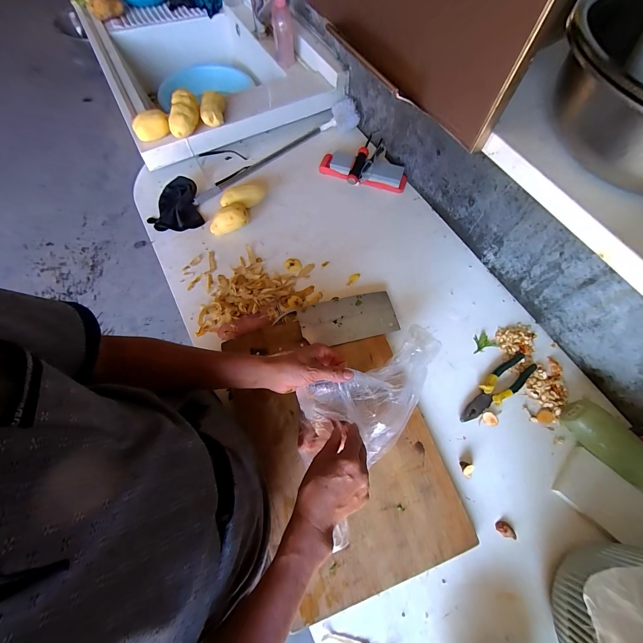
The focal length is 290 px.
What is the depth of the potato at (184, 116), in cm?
73.9
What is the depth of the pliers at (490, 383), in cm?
58.1
